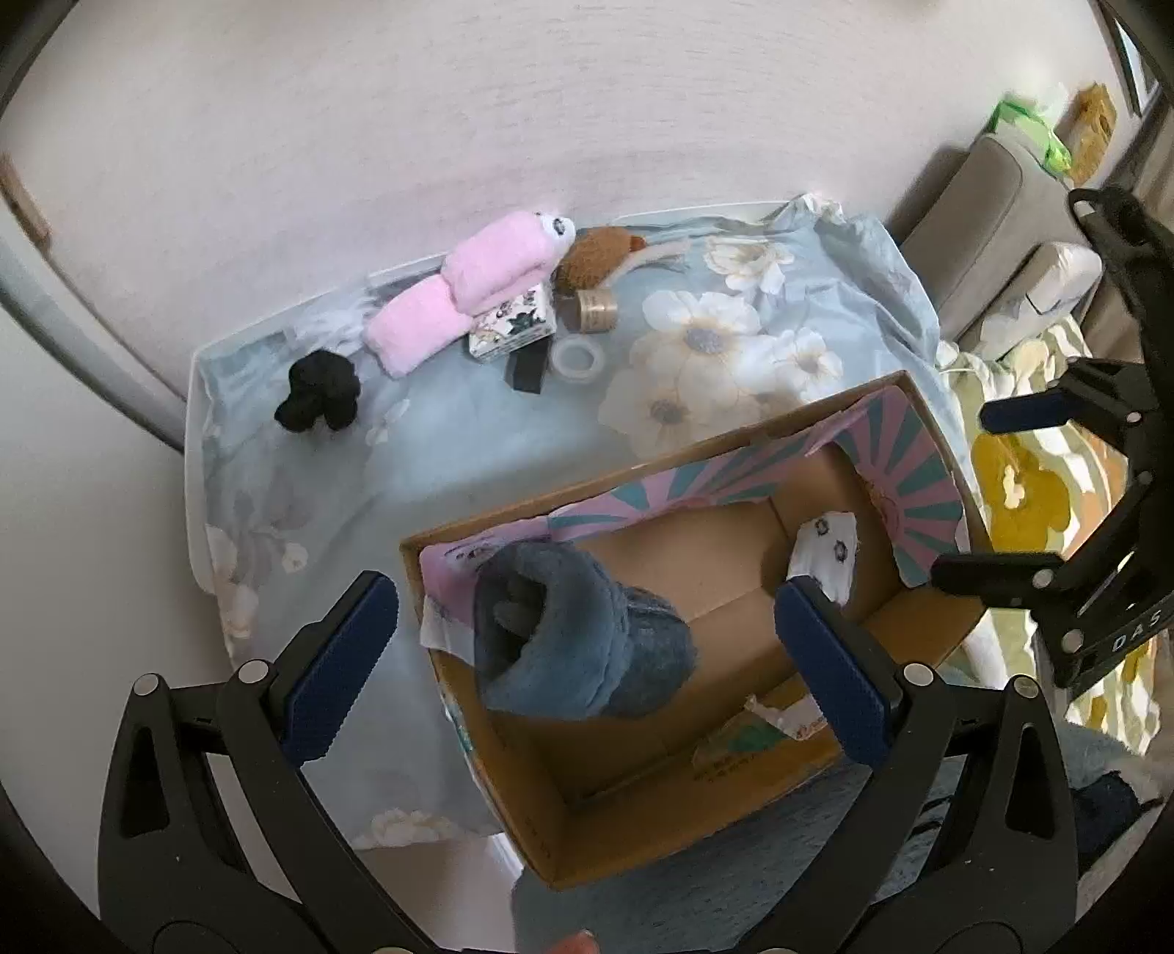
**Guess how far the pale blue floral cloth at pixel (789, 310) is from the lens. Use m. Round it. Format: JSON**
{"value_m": 0.39}

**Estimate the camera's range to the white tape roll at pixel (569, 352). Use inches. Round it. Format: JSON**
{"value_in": 13}

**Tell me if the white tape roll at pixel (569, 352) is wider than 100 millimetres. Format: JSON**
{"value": false}

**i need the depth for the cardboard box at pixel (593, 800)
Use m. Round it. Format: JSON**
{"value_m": 0.23}

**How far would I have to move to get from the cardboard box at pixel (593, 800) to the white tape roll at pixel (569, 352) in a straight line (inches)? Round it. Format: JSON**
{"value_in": 12}

